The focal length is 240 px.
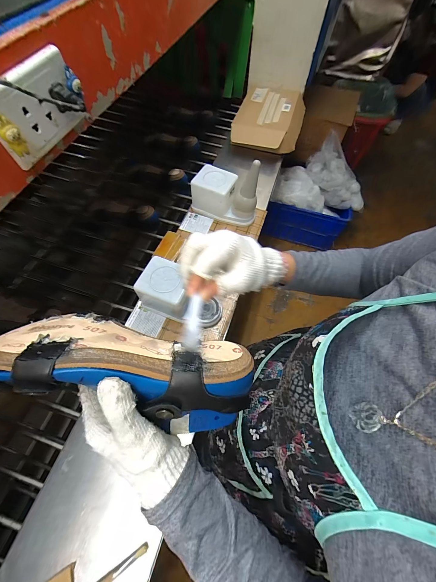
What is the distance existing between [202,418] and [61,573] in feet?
1.381

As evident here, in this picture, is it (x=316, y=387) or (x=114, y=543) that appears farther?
(x=114, y=543)

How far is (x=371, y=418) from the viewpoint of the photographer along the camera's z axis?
0.170 meters

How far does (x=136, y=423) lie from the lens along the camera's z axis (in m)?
0.213

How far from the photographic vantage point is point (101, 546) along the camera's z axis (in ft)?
1.376

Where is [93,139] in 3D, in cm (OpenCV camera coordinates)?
(-52.2, -63.9, 100.0)

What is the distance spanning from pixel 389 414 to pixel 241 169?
980 mm

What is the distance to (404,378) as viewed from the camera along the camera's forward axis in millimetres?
166

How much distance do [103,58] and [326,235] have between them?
60.20 inches

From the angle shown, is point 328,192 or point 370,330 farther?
point 328,192

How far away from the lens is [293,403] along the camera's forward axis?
0.190 m

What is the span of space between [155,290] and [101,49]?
37.9 centimetres

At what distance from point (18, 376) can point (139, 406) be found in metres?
0.098

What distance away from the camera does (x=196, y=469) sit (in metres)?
0.251

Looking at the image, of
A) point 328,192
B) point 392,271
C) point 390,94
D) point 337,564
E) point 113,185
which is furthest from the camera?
point 390,94

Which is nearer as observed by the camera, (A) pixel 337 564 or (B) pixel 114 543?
(A) pixel 337 564

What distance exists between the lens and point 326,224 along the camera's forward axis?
149.9cm

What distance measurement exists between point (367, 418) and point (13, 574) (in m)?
0.621

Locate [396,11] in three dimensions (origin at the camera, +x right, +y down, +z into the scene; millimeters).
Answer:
(1123, -1758, 1415)

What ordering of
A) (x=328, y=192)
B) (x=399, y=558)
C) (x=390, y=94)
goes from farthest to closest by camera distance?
(x=390, y=94), (x=328, y=192), (x=399, y=558)

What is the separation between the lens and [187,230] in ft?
2.364

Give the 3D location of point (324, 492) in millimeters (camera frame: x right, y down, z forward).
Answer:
(77, 144, 173)

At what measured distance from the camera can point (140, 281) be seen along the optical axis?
519 millimetres
